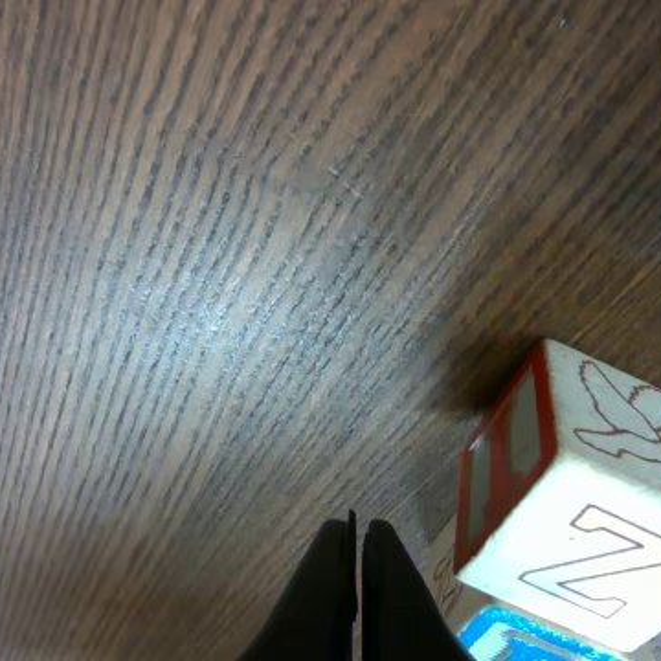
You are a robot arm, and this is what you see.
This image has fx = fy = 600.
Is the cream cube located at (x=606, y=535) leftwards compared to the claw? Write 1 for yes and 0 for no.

0

